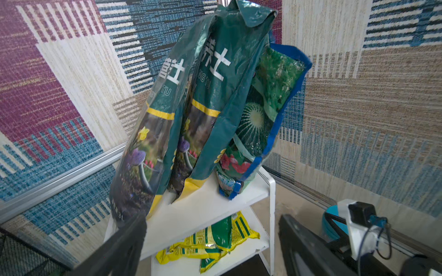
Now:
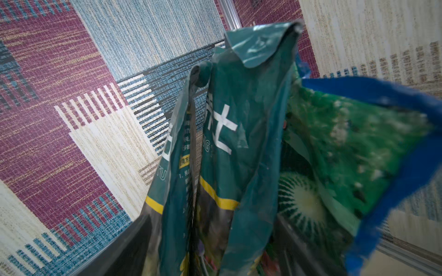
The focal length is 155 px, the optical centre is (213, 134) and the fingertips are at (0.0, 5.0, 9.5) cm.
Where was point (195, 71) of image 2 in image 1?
[215, 19]
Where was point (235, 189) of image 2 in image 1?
[220, 103]
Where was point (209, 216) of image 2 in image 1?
[198, 123]
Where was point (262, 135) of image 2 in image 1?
[244, 69]
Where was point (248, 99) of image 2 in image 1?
[241, 46]
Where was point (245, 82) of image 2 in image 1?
[241, 35]
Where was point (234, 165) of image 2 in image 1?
[223, 88]
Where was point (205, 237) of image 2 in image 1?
[192, 137]
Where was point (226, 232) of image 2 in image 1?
[209, 130]
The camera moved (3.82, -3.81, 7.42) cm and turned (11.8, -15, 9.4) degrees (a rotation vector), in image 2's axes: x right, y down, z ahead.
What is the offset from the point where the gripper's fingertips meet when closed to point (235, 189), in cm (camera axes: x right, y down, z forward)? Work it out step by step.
Match in image 1: (220, 103)
Lens distortion: small, but non-square pixels can throw off triangulation
Depth by eye ~ 10.6 cm
Right of the camera ~ 1.5 cm
Down from the camera ~ 3.6 cm
Offset = (right, down, depth) - fingertips = (1.5, 3.6, 10.6) - (0.0, 5.0, 9.5) = (1.5, -1.4, 1.1) cm
Between the fingers? no
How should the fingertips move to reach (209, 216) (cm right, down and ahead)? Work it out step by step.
Match in image 1: (198, 123)
Lens distortion: small, but non-square pixels can throw off triangulation
Depth by eye ~ 13.5 cm
Right of the camera ~ -0.4 cm
Down from the camera ~ 6.7 cm
Offset = (right, down, depth) - fingertips = (-0.4, 6.7, 13.5) - (0.0, 5.0, 9.5) = (-0.4, 1.7, 4.0) cm
Between the fingers? no
